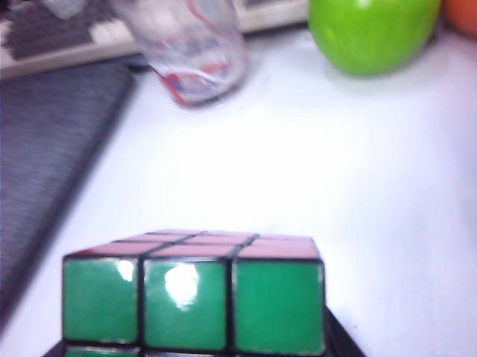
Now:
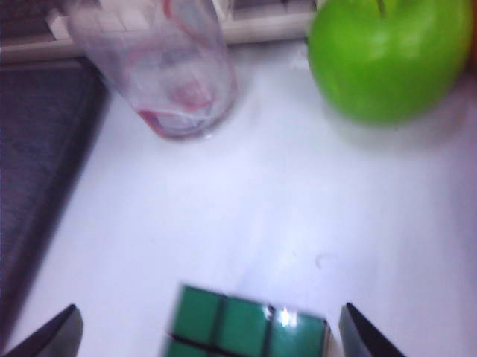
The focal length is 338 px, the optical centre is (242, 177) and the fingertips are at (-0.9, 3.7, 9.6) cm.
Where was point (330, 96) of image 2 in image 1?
[329, 51]
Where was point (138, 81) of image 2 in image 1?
[165, 58]
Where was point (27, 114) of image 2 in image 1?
[69, 97]
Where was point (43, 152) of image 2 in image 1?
[80, 123]
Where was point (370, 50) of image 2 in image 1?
[358, 0]
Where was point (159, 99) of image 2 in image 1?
[183, 64]
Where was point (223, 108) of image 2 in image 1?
[237, 76]
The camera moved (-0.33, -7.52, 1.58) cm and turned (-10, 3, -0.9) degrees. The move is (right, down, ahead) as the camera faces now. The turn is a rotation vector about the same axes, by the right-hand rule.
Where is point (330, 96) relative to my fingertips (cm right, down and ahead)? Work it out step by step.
Same point in image 1: (329, 51)
Lens distortion: small
Without the rotation = (329, 51) rotated by (10, -3, 0.9) degrees = (319, -18)
Shift in y = -18 - 96 = -114 px
Pixels from centre = -18 - 177 = -195 px
Depth = (focal length * move down - pixels from centre * move ahead) / shift = (338 * (-7.52) - (-195) * 1.58) / (-114) = (-2541.76 - (-308.1)) / (-114) = -2233.66 / (-114) = 19.6 cm
Right of the camera = (x - centre x) * depth / focal length = (330 - 242) * 19.6 / 338 = 5.1 cm
Down from the camera = (y - centre y) * depth / focal length = (96 - 177) * 19.6 / 338 = -4.7 cm
Offset = (right, down, depth) - fingertips = (5.1, -4.7, 19.6) - (-0.9, 3.7, 9.6) = (6.0, -8.4, 10.0) cm
Between the fingers? no
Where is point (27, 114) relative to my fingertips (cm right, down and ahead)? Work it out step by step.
Same point in image 1: (69, 97)
Lens distortion: small
Without the rotation = (69, 97) rotated by (10, -3, 0.9) degrees = (36, 25)
Shift in y = 25 - 114 = -89 px
Pixels from centre = 25 - 177 = -152 px
Depth = (focal length * move down - pixels from centre * move ahead) / shift = (338 * (-7.52) - (-152) * 1.58) / (-89) = (-2541.76 - (-240.16)) / (-89) = -2301.6 / (-89) = 25.9 cm
Right of the camera ~ -16.4 cm
Down from the camera ~ -4.7 cm
Offset = (right, down, depth) - fingertips = (-16.4, -4.7, 25.9) - (-0.9, 3.7, 9.6) = (-15.5, -8.4, 16.3) cm
Between the fingers? no
